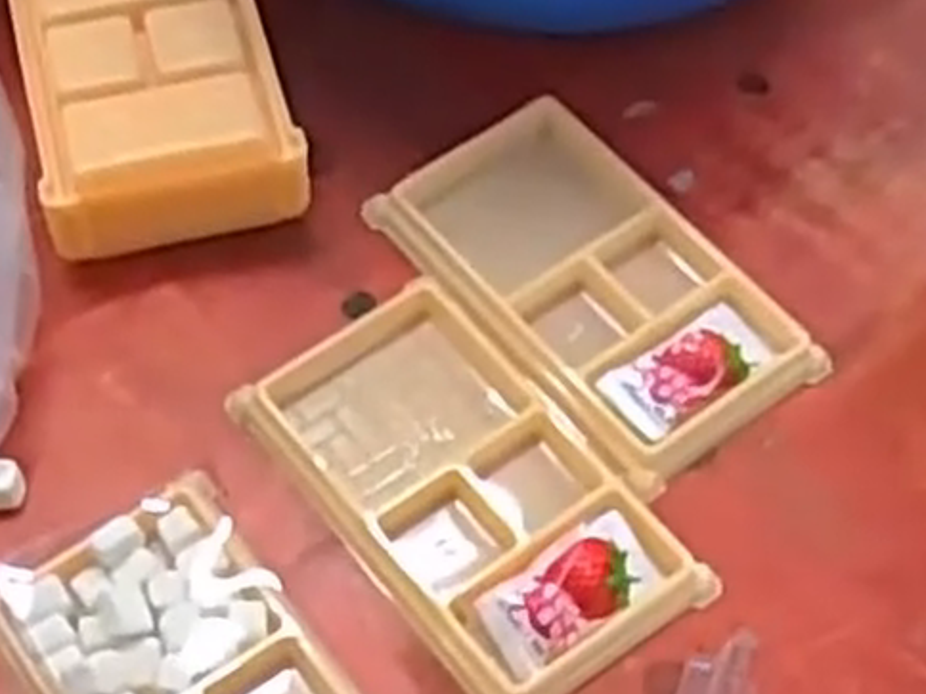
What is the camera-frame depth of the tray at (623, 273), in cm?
47.0
